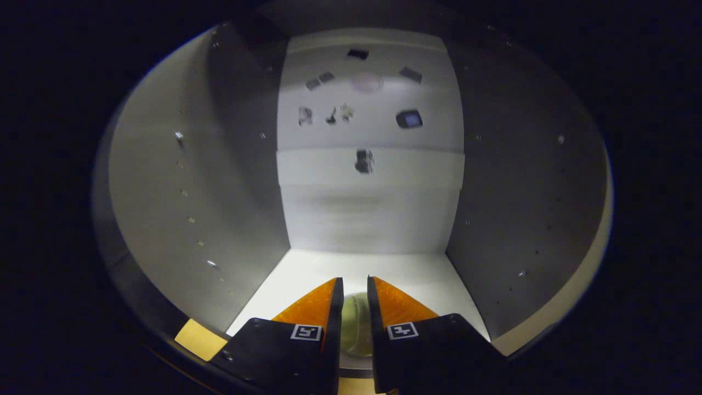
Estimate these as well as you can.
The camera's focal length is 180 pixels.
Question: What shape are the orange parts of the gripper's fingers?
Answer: Roughly triangular

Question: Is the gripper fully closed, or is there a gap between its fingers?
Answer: Slightly open, with a narrow gap

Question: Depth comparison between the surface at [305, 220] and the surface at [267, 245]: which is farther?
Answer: surface at [305, 220]

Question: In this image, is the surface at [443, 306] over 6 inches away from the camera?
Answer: Yes.

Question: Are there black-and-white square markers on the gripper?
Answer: Yes, there is a black-and-white marker on each side of the gripper.

